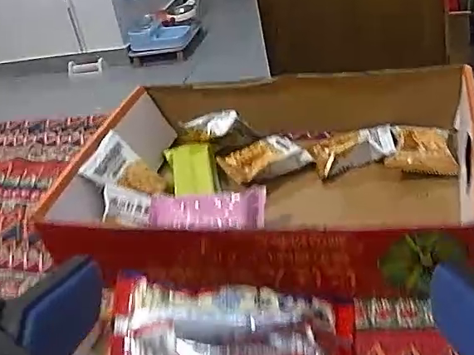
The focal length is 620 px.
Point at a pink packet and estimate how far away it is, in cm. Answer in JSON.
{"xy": [236, 206], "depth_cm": 45.3}
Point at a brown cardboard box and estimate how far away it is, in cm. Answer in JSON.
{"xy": [370, 229], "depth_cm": 36.1}
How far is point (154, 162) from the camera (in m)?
0.589
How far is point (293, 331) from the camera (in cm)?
34.2
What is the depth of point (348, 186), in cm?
51.7
